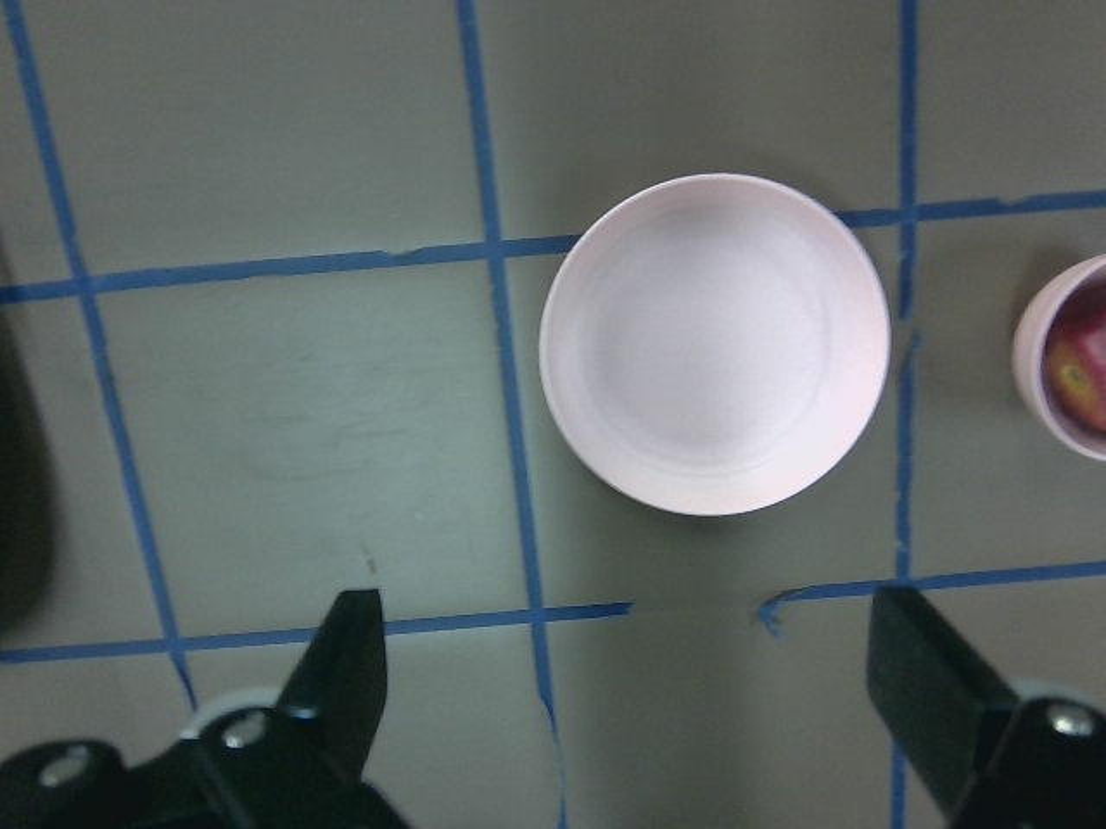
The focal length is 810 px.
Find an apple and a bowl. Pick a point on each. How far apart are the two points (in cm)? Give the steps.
Apple: at (1077, 337), depth ≈ 45.6 cm
Bowl: at (716, 337), depth ≈ 48.0 cm
Gap across the image ≈ 20.0 cm
Depth gap = 48.0 − 45.6 = 2.4 cm
Total distance = √(gap across the image² + depth gap²) = √(20.0² + 2.4²) = 20.1 cm
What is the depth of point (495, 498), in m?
0.508
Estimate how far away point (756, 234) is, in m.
0.462
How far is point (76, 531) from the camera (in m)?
0.506
